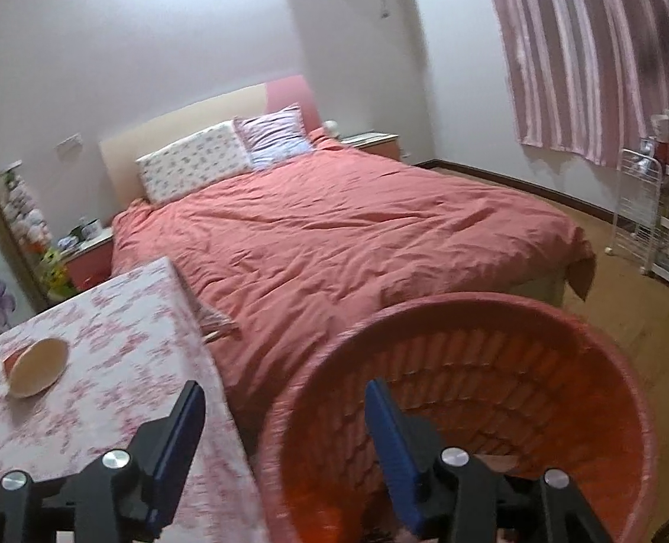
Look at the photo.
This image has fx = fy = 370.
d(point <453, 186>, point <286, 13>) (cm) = 197.7
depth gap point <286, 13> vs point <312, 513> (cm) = 199.1
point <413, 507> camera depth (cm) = 6.8
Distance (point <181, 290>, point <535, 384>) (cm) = 45.4
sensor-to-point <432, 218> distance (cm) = 107.0
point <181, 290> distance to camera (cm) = 47.8
